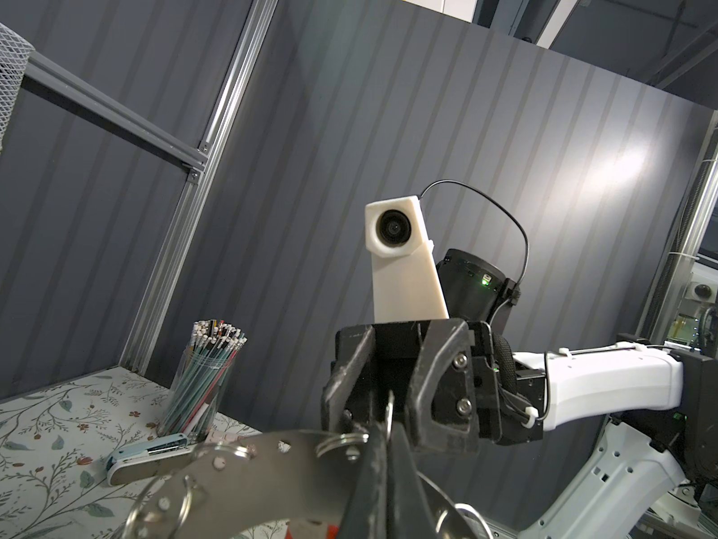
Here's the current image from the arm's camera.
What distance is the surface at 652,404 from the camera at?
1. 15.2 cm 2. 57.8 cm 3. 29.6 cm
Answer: 3
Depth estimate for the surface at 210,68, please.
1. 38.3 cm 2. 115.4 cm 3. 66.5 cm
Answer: 3
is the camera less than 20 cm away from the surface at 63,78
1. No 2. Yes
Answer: 1
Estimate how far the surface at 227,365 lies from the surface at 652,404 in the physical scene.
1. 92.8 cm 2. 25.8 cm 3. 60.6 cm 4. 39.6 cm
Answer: 3
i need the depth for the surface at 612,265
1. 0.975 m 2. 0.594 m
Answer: 2
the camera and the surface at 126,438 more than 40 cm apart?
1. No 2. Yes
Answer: 2
